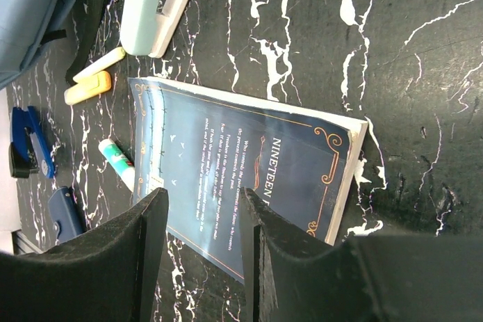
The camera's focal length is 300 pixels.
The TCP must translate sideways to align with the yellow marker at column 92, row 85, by 14.4cm to the left.
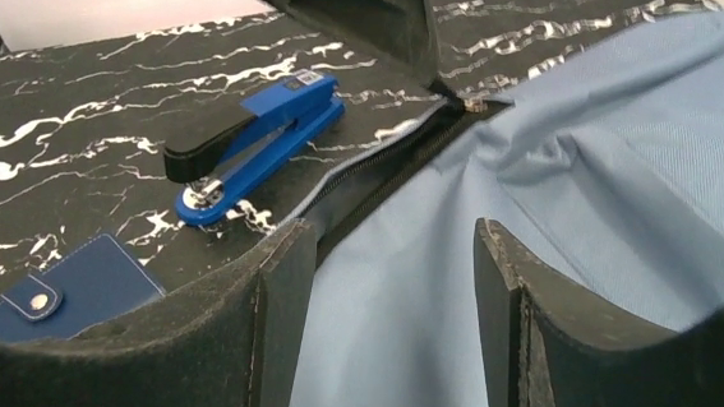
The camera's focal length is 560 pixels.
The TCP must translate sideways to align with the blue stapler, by 10.2cm to the left.
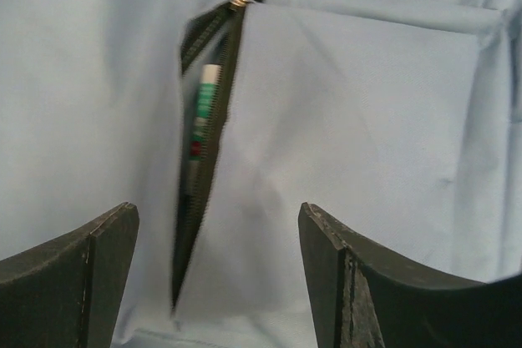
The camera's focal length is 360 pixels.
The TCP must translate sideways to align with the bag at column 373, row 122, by 8.7cm to the right.
